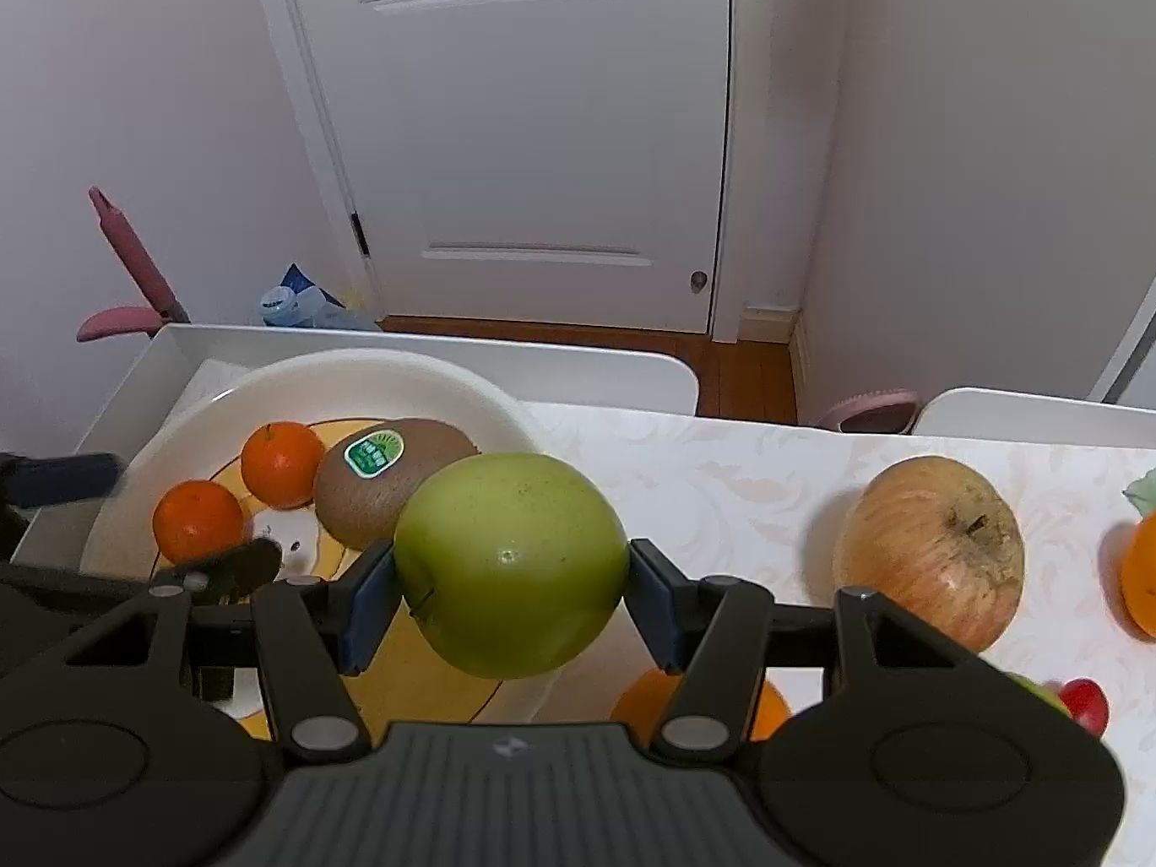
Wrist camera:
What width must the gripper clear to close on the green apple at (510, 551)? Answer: 4.5 centimeters
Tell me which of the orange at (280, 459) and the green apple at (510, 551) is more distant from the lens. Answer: the orange
